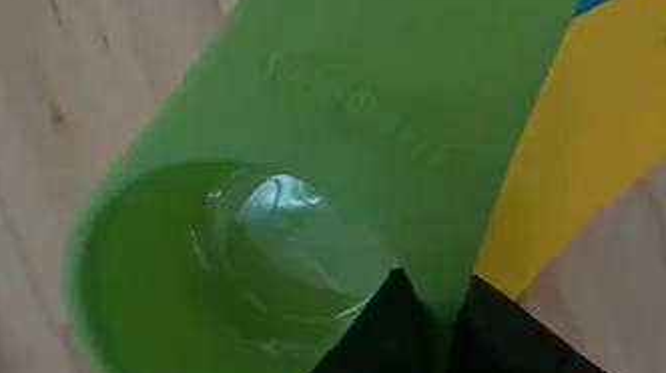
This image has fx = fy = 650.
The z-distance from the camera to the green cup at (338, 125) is 9.1 cm.
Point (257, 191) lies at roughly 12.5 cm from the camera.
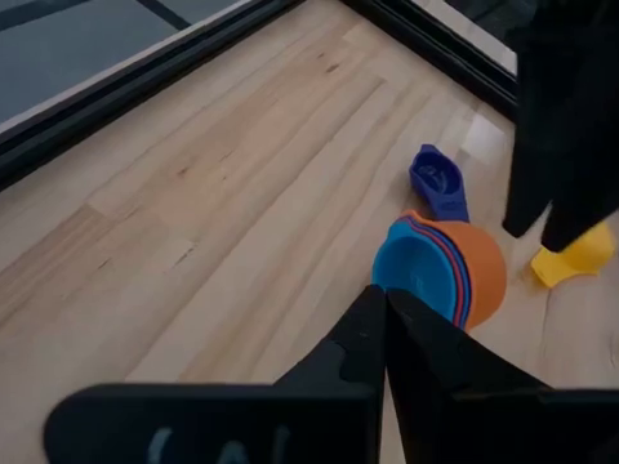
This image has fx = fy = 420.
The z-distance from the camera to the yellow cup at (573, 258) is 39.3 cm.
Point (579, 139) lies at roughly 13.5 cm from the camera.
